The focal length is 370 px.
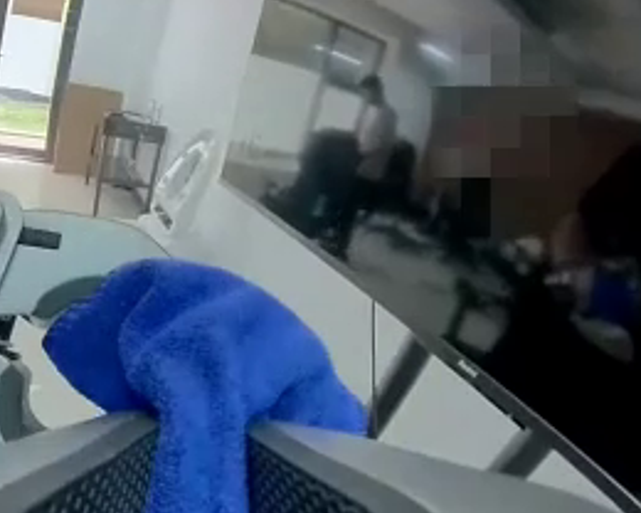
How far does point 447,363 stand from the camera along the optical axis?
0.355 m

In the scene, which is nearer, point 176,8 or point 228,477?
point 228,477

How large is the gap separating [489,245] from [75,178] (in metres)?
3.622

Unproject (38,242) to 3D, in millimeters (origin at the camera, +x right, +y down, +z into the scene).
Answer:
(-89, -3, 96)

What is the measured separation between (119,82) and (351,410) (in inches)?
146.25

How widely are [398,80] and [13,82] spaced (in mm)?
3760

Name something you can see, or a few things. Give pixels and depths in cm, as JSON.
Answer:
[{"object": "cloth", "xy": [195, 420], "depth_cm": 9.5}]

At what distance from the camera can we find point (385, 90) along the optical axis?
41.4cm

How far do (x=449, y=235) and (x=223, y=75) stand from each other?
1.808m

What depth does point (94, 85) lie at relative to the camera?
2796 mm

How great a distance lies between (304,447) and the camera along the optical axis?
0.088 meters

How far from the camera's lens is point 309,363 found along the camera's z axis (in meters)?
0.124

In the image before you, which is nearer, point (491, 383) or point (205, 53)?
point (491, 383)

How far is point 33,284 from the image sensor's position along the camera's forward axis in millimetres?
92

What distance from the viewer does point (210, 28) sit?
6.283 feet

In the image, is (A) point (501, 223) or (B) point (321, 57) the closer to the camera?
(A) point (501, 223)

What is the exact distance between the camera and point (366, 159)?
17.35 inches

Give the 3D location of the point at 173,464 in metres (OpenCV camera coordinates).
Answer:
(-0.037, 0.057, 0.089)
